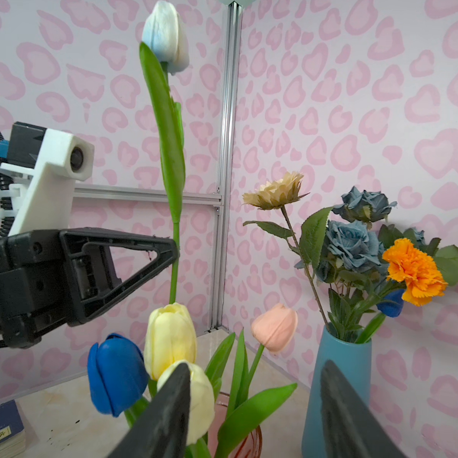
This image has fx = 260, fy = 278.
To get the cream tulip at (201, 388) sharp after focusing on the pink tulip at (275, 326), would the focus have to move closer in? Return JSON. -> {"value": "yes"}
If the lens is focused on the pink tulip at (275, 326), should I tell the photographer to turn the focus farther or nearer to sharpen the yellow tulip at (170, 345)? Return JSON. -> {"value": "nearer"}
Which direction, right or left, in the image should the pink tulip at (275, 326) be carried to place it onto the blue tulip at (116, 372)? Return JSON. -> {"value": "left"}
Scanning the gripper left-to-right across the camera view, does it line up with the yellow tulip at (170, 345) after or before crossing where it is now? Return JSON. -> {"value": "before"}
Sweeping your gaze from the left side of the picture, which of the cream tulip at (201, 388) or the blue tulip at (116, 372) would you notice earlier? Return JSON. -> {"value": "the blue tulip"}
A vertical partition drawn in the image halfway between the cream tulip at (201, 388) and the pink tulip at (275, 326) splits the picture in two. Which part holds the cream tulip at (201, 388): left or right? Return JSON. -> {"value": "left"}
